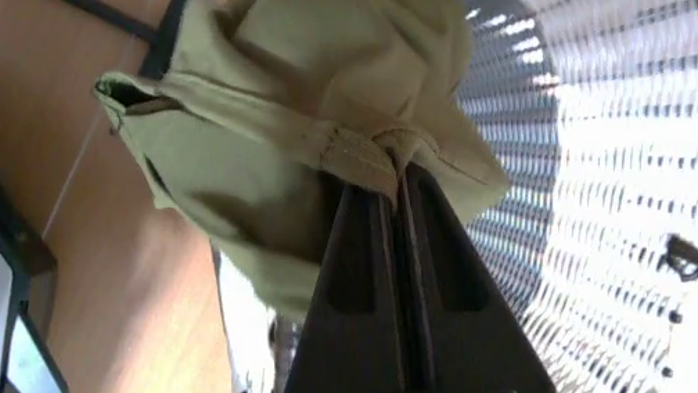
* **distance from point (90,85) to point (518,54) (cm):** 48.2
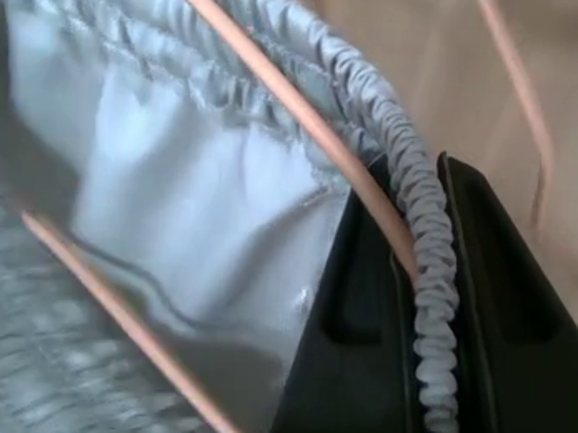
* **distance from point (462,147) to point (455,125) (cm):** 2.8
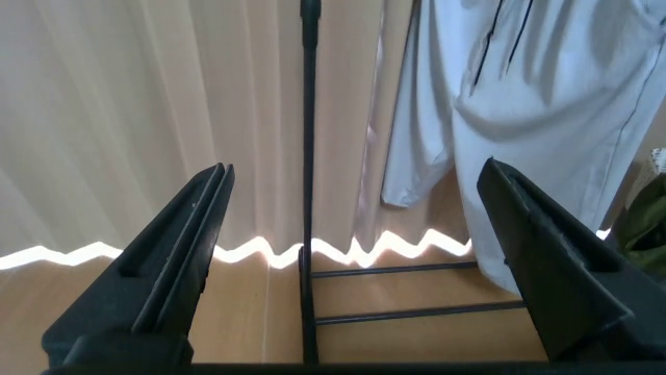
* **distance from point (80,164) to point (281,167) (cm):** 54.0
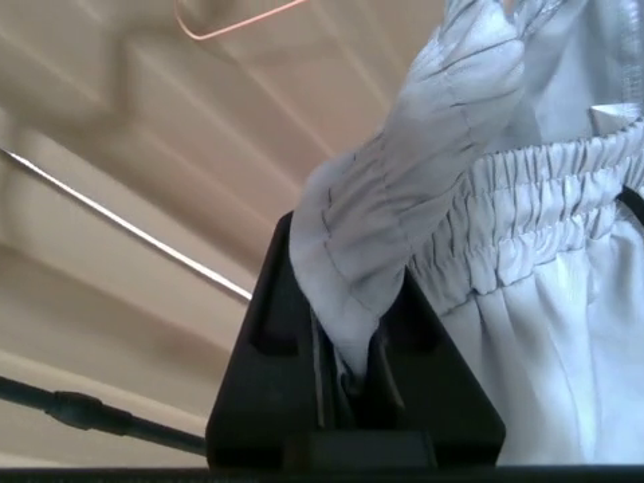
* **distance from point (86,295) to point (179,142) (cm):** 27.1
